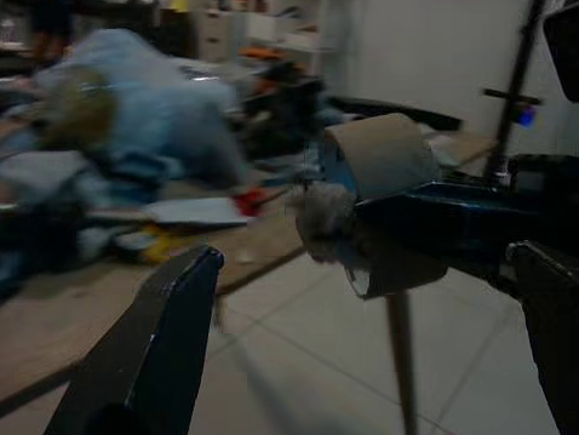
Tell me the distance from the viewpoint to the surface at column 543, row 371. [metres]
Approximately 0.092m.

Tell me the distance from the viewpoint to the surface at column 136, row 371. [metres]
Approximately 0.070m.

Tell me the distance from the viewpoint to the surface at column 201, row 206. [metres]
Approximately 0.469m.

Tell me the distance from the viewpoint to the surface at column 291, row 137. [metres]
Approximately 0.633m.

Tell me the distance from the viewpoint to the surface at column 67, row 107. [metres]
Approximately 0.462m.

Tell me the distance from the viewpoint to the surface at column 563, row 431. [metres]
Approximately 0.083m.

